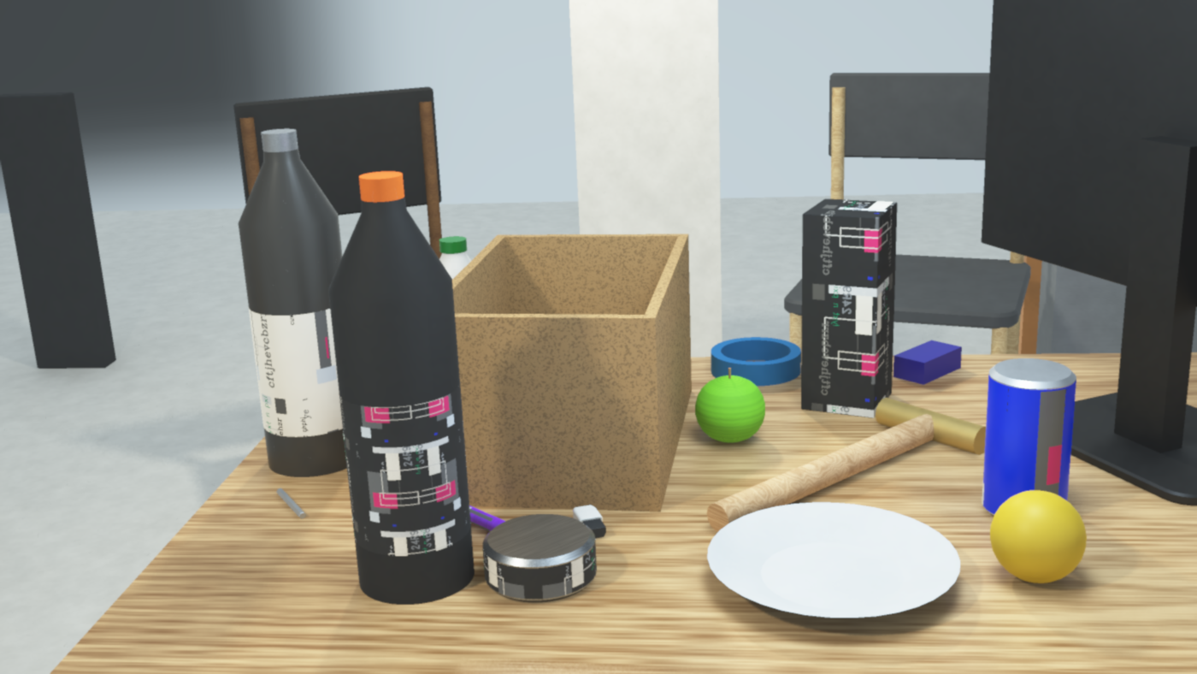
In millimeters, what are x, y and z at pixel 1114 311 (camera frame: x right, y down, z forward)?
(1079, -53, 2692)

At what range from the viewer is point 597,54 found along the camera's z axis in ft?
8.826

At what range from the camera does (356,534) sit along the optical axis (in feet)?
3.132

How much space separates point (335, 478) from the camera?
1.179m

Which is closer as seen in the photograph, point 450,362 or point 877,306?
point 450,362

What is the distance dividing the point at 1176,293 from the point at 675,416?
0.445 metres

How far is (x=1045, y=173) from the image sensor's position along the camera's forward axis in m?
1.251

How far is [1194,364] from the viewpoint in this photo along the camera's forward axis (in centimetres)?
138.0

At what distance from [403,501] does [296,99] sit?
1.923 m

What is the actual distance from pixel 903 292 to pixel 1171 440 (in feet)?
4.587

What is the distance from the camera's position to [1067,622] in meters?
0.888

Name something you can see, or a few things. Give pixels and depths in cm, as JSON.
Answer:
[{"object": "bottle", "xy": [401, 404], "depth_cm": 90.2}]

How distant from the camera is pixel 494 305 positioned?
1296mm

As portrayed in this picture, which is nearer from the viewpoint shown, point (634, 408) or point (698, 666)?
point (698, 666)

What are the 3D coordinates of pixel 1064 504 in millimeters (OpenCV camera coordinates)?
(334, 120, 923)

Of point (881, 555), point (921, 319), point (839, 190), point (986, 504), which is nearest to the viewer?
point (881, 555)

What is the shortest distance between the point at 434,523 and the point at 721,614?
216 millimetres

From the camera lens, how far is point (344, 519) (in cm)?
109.3
